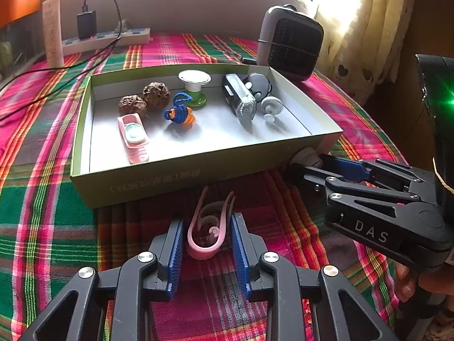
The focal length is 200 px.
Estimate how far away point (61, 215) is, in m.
0.11
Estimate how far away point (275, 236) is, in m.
0.13
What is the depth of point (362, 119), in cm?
30.1
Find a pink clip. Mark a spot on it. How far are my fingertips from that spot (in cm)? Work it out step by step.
Where the fingertips would meet: pixel (206, 220), depth ≈ 13.1 cm
Pink clip: pixel (217, 232), depth ≈ 11.3 cm
Forward = object depth − fingertip depth = 11.3 − 13.1 = -1.8 cm
Right of the fingertips ≈ 0.6 cm
Down from the fingertips ≈ 0.3 cm
Total distance = √(forward² + right² + down²) = √((-1.8)² + 0.6² + 0.3²) = 1.9 cm
